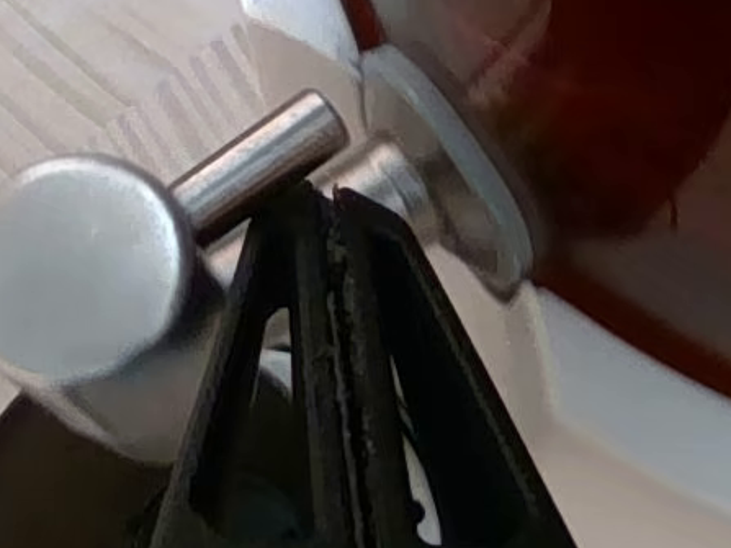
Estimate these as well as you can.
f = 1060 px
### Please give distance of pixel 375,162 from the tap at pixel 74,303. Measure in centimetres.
~4.5 centimetres

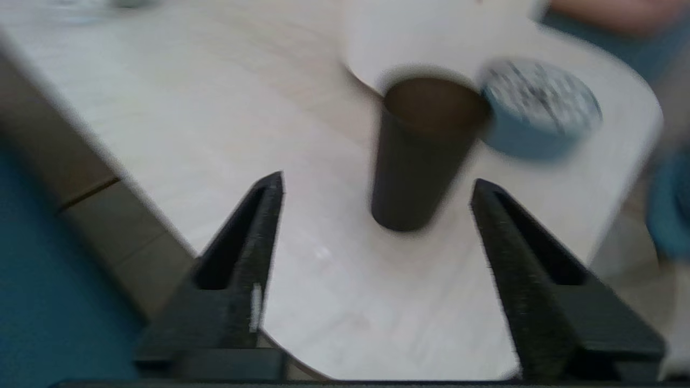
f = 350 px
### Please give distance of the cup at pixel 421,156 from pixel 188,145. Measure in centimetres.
~26.0 centimetres

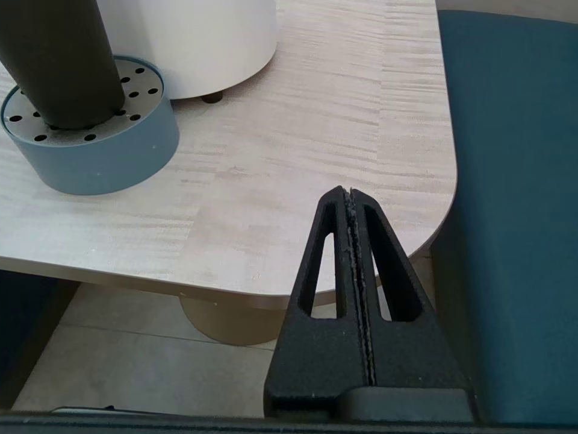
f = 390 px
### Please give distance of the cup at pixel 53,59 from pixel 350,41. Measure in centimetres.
~32.4 centimetres

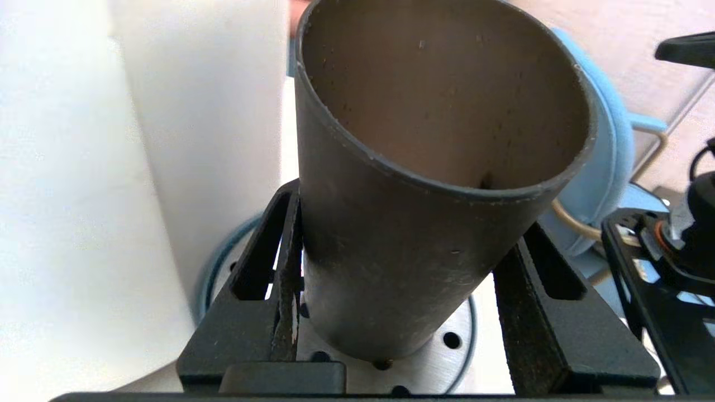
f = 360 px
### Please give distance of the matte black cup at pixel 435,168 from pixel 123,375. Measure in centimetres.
~17.1 centimetres

